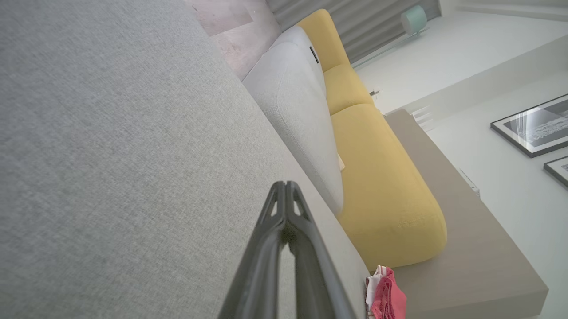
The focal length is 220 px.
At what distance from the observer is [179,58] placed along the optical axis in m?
0.240

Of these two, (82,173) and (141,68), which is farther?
(141,68)

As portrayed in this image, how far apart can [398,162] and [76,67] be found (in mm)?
1121

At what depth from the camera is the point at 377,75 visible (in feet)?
8.581

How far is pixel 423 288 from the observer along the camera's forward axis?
85.2cm

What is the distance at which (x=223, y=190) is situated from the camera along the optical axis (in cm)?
21.7

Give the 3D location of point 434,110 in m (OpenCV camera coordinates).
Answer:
(1.299, -0.503, 1.839)

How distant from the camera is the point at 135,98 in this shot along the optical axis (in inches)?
6.70

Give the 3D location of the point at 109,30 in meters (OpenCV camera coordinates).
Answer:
(-0.146, -0.116, 0.173)

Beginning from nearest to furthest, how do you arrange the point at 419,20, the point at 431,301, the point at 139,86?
the point at 139,86 → the point at 431,301 → the point at 419,20

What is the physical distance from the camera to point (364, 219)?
86.9 cm

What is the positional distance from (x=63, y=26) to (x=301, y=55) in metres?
1.330

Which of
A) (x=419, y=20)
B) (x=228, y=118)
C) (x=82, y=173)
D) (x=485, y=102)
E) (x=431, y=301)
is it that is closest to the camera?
(x=82, y=173)

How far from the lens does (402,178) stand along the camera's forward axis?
36.71 inches

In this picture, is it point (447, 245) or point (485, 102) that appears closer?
point (447, 245)

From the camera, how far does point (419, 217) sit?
2.589 feet

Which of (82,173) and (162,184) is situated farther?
(162,184)

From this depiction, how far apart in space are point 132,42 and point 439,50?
2.976 m

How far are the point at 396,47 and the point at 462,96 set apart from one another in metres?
1.676

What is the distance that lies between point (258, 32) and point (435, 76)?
1.684 metres

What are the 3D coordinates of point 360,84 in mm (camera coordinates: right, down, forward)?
(688, -765, 1954)

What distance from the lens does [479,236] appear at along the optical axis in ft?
2.880

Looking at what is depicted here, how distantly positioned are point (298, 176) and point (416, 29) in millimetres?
3404
